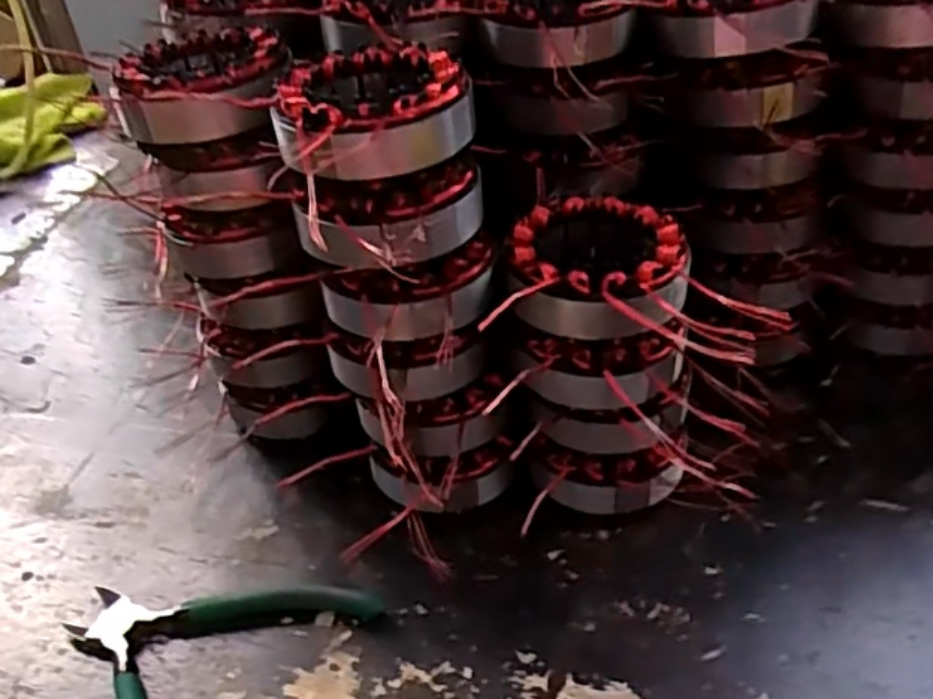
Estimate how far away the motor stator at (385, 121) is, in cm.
37.3
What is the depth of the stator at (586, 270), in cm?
40.9
